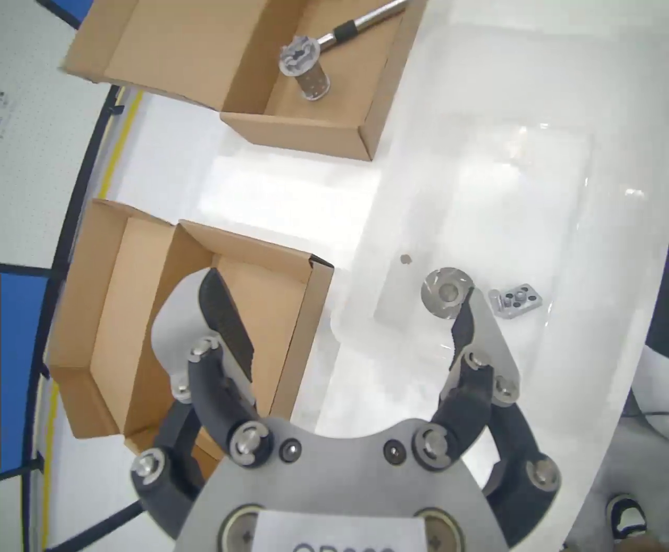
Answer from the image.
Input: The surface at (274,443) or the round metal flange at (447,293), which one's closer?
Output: The surface at (274,443)
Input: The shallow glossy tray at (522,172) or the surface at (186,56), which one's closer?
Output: The shallow glossy tray at (522,172)
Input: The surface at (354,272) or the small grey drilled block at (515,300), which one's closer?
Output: The small grey drilled block at (515,300)
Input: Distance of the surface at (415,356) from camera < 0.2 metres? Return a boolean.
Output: False
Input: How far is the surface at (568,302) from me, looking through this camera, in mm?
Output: ~228 millimetres
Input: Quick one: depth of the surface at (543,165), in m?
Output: ~0.248 metres
